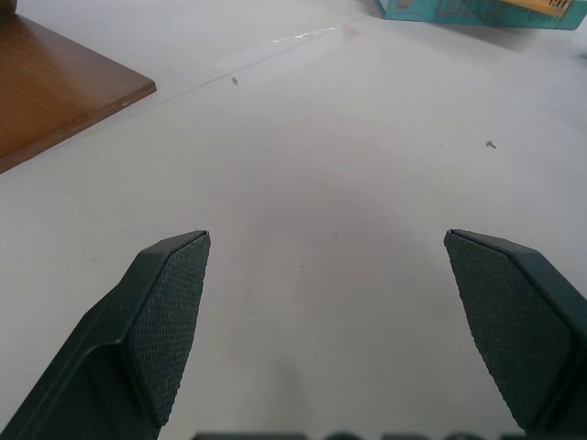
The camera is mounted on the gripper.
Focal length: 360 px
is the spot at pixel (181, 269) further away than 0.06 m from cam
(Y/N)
Y
